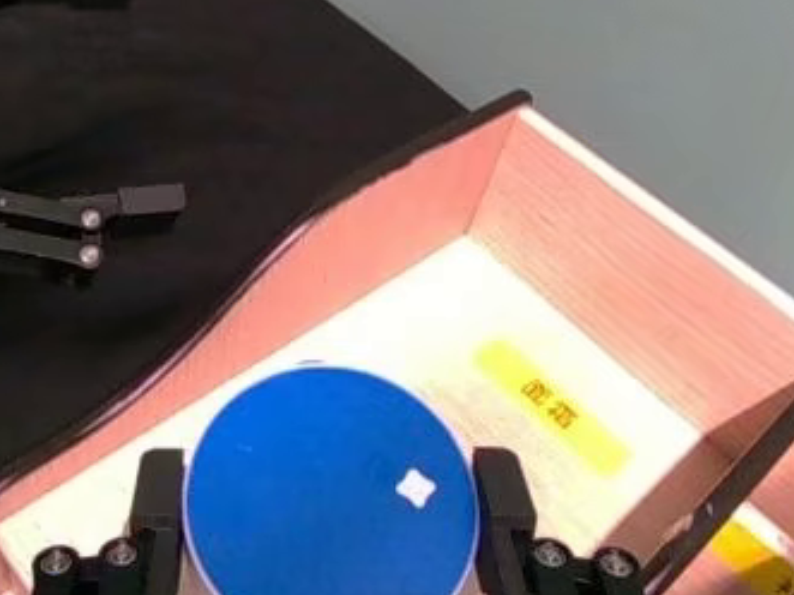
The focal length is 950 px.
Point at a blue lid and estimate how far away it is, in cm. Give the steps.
Position in the image: (327, 497)
Opposite edges: (188, 509), (476, 509)
Size in pixels = 476 - 188 = 288 px
True size ~ 4.8 cm
Distance from the camera = focal length * true size / size in pixels = 950 * 4.8 / 288 = 15.8 cm
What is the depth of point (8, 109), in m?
0.449
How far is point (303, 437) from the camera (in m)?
0.163
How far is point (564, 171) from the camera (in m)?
0.271
